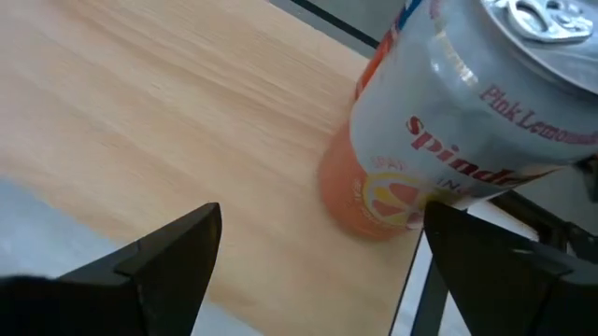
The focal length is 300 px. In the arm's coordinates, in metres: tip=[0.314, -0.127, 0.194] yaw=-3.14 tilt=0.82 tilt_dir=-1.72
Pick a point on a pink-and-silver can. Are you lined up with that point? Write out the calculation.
Pink-and-silver can: at (439, 140)
Where the gripper would land if it went straight down: (301, 248)
Offset right in the image ~ 0.025 m
Offset up in the image ~ 0.015 m
Image right, in the arm's axes = (cos(yaw), sin(yaw)) = (cos(-3.14), sin(-3.14)) = (-1.000, -0.002)
Image up, in the arm's axes = (-sin(yaw), cos(yaw)) = (0.002, -1.000)
Move = offset right * image right + offset up * image up = 0.025 * (-1.000, -0.002) + 0.015 * (0.002, -1.000) = (-0.025, -0.015) m
Goal = tip + move = (0.314, -0.127) + (-0.025, -0.015) = (0.289, -0.142) m
Distance to move = sqrt((-0.025)**2 + (-0.015)**2) = 0.029 m
Lined up (within 0.02 m)? 0.029 >= 0.02, so no
